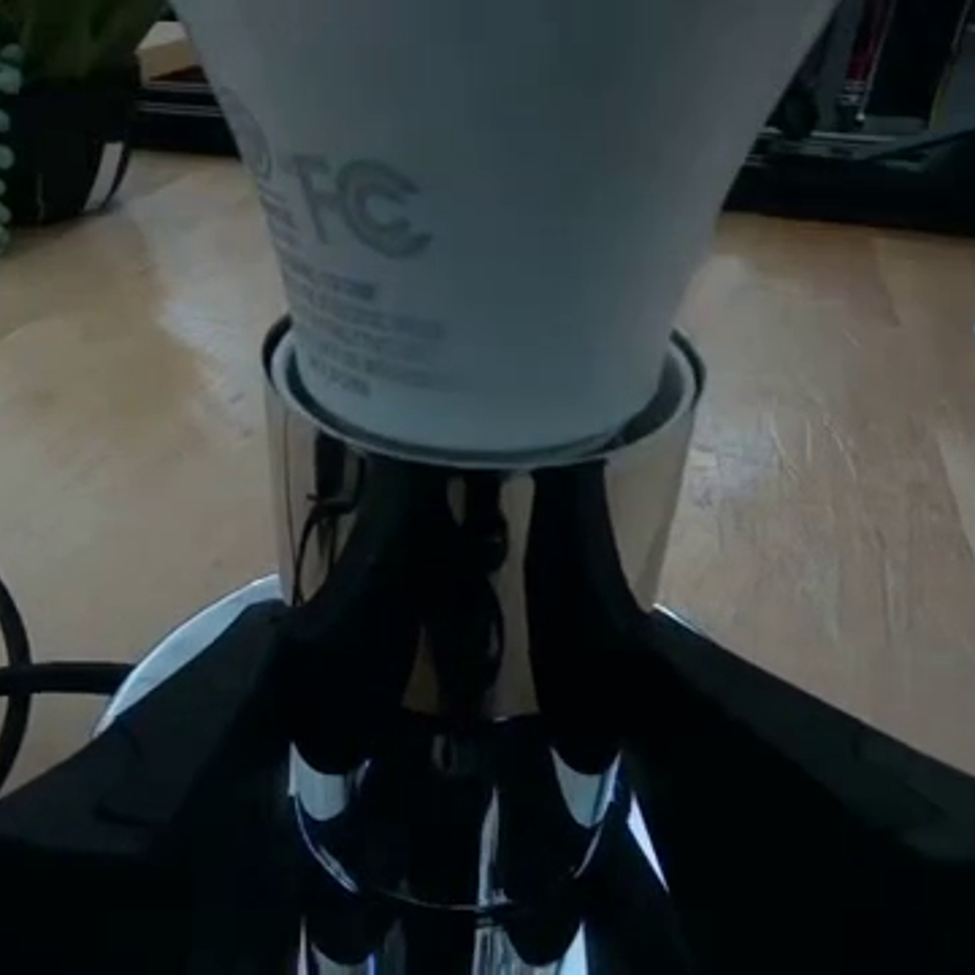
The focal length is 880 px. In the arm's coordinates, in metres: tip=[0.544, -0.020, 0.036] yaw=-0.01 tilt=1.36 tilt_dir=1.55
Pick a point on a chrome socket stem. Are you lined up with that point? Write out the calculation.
Chrome socket stem: at (453, 637)
Where the gripper would land if lowered straight down: (426, 856)
Gap right in the picture ≈ -0.004 m
Gap up in the picture ≈ -0.020 m (as if seen from straight overhead; perspective puts the point's pixel above the landing spot)
Picture right, in the arm's axes = (cos(yaw), sin(yaw)) = (cos(-0.01), sin(-0.01)) = (1.000, -0.010)
Picture up, in the arm's axes = (-sin(yaw), cos(yaw)) = (0.010, 1.000)
Move = gap right × picture right + gap up × picture up = -0.004 × (1.000, -0.010) + (-0.020) × (0.010, 1.000) = (-0.004, -0.020) m
Target = tip + move = (0.544, -0.020) + (-0.004, -0.020) = (0.540, -0.040) m
Length of the move = √((-0.004)² + (-0.020)²) = 0.02040 m
Lined up (within 0.02 m)? 0.02040 ≥ 0.02, so no
